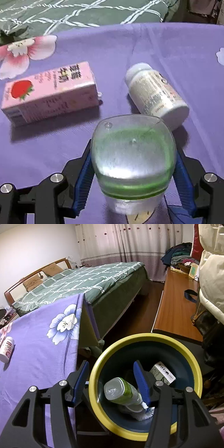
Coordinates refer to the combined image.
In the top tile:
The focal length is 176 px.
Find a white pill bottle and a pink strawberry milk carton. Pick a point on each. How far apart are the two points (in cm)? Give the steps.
White pill bottle: pixel (156, 94), depth ≈ 18.0 cm
Pink strawberry milk carton: pixel (49, 94), depth ≈ 18.4 cm
Offset in the image plane ≈ 11.9 cm
Depth offset = 18.4 - 18.0 = 0.4 cm
Distance = sqrt(offset in the image plane^2 + depth offset^2) = sqrt(11.9^2 + 0.4^2) = 11.9 cm
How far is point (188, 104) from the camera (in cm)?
22.9
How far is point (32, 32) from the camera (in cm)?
76.0
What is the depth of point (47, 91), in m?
0.186
